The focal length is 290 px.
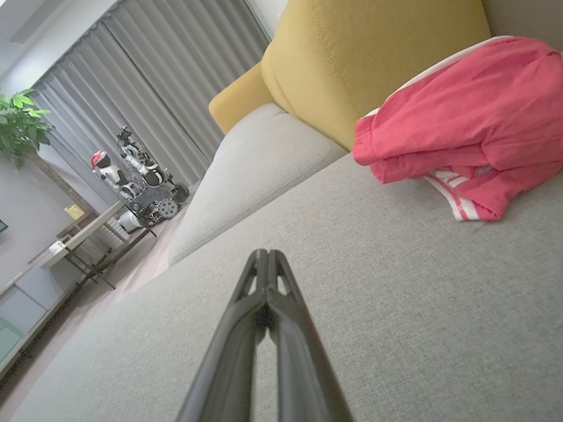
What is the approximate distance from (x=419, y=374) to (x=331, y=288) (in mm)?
95

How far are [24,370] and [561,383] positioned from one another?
8.765 feet

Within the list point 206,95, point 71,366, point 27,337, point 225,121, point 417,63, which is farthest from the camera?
point 206,95

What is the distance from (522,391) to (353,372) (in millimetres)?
88

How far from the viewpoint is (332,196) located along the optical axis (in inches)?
14.91

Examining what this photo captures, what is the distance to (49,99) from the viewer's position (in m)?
3.35

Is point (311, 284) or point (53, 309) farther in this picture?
point (53, 309)

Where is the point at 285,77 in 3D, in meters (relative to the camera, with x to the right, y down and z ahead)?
(0.016, -0.509, 1.150)

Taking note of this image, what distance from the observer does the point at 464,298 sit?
187 millimetres

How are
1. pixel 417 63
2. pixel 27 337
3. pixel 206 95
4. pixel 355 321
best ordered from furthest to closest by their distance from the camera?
pixel 206 95 > pixel 27 337 > pixel 417 63 > pixel 355 321

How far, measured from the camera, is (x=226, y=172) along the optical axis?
102.4 cm

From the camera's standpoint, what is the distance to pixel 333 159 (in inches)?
27.49

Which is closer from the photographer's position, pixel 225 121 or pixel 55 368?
pixel 55 368

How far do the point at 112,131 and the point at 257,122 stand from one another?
8.662 ft

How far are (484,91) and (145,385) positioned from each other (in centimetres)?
42.0

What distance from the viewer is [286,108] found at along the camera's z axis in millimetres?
1866

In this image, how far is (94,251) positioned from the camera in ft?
9.70

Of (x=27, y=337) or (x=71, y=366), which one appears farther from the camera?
(x=27, y=337)

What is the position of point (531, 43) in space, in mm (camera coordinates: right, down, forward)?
(200, -135, 243)

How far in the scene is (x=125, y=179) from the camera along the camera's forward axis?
137.94 inches

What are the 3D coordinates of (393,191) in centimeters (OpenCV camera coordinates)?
(11.6, -1.9, 30.9)

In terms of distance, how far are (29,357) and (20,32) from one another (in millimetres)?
3162

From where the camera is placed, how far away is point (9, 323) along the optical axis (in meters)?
1.74
